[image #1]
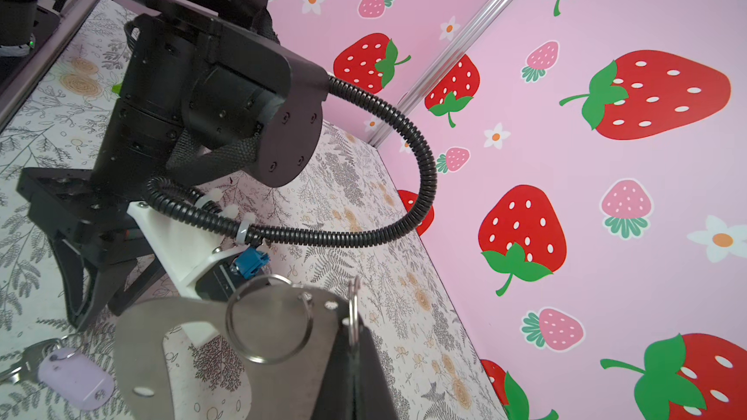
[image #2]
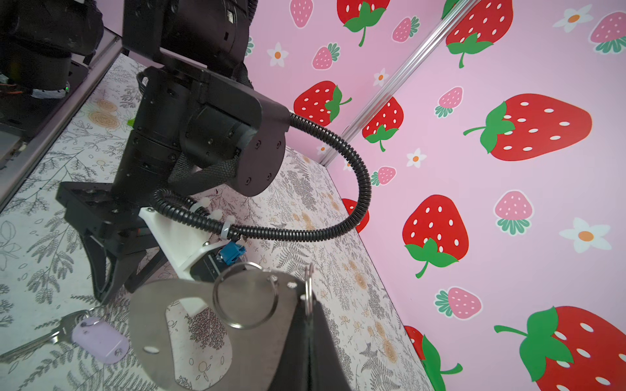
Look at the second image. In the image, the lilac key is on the left.
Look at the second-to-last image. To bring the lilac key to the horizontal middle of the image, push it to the right.
